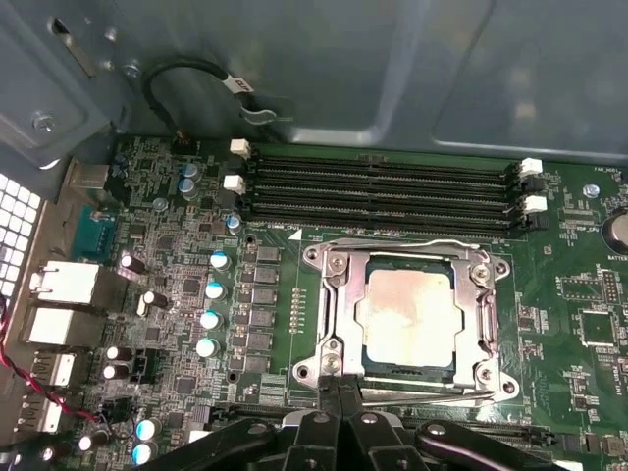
depth of the thin retention lever located at 432,399
Answer: Around 0.17 metres.
Depth reading at the green motherboard located at 178,295?
Answer: Around 0.19 metres.
What is the depth value of the point at 94,245?
Answer: Around 0.19 metres.
Of the point at 251,50 and the point at 311,234, which one is farther from the camera?
Answer: The point at 311,234.
In the actual world, the thin retention lever located at 432,399 is how far from the green motherboard located at 178,295?
Answer: Around 0.13 metres.
Depth estimate for the point at 59,377, please.
Answer: Around 0.16 metres.
